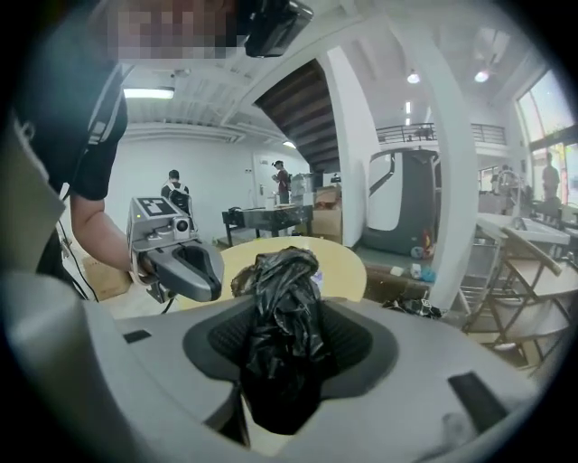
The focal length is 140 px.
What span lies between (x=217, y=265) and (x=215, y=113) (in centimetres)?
331.5

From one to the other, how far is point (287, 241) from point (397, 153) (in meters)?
1.30

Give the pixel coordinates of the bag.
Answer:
[280, 307]

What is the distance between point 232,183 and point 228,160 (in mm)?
565

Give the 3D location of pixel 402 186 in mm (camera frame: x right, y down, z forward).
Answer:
(1033, -390, 1013)

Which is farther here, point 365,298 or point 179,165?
point 179,165

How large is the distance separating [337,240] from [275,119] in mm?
2440

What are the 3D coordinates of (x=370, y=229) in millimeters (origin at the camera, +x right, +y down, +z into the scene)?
(878, 1, 1354)

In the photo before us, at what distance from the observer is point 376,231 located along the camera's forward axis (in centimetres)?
128.2

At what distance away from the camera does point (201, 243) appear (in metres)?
0.18

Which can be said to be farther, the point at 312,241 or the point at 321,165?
the point at 321,165

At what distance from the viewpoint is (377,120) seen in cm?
422.0

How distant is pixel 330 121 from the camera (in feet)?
6.29

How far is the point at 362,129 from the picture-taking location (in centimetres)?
155.2

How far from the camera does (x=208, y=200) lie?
2.70m

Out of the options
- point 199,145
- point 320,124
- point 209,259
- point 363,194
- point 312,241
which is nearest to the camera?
point 209,259

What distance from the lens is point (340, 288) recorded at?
0.30 meters

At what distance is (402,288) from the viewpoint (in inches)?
31.88
